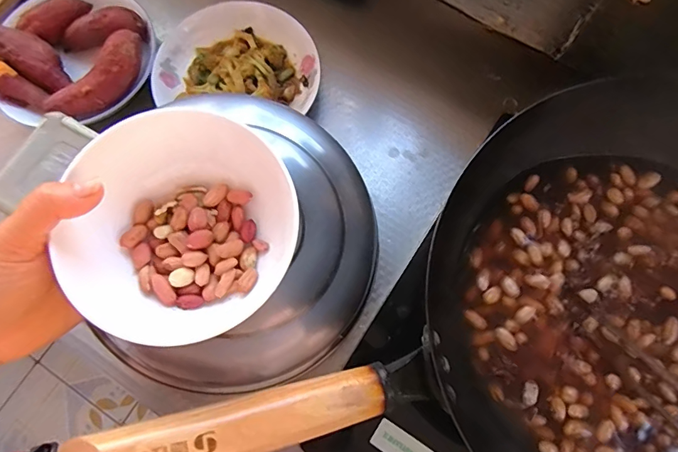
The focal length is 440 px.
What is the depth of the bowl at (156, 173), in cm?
25.9
